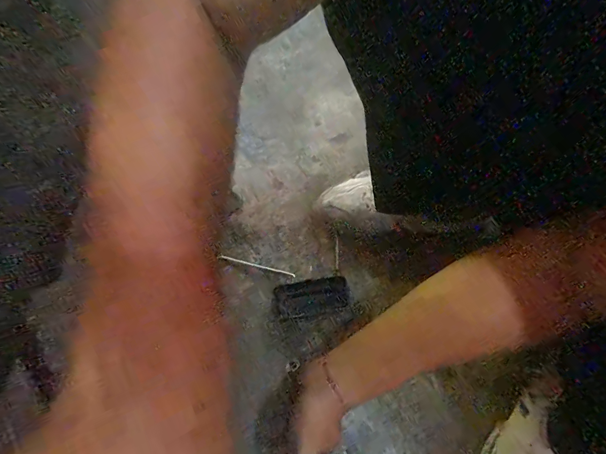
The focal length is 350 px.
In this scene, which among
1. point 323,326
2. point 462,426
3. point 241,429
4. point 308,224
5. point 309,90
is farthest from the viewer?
point 309,90

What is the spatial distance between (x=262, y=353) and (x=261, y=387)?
42mm

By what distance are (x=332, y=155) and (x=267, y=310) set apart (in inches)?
12.15

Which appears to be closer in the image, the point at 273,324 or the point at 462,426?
the point at 462,426

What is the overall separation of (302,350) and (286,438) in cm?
10.8

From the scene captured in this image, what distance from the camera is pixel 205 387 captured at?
458mm

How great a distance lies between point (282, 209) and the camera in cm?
61.0

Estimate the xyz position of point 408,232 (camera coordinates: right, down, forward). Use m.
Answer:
(0.153, 0.008, 0.497)

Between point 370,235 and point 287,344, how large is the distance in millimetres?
199

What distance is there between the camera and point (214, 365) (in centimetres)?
47.3

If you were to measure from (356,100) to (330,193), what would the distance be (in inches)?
10.31

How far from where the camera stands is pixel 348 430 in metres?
0.444

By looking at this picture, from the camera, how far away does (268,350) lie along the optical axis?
49.0 cm

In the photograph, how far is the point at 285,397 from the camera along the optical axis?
0.470m

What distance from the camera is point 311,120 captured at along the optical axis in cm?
70.1

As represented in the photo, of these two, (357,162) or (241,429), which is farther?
(357,162)

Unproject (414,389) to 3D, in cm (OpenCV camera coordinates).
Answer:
(14.3, 20.9, 44.1)

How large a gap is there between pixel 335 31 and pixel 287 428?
45.6 centimetres

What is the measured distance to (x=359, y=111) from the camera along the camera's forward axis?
0.697 meters

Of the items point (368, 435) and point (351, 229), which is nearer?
point (368, 435)

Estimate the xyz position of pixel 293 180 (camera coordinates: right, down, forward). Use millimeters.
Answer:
(-16, -85, 635)

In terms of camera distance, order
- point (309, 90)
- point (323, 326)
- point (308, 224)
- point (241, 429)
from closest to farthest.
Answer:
point (241, 429) → point (323, 326) → point (308, 224) → point (309, 90)

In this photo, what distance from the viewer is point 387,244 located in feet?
1.692
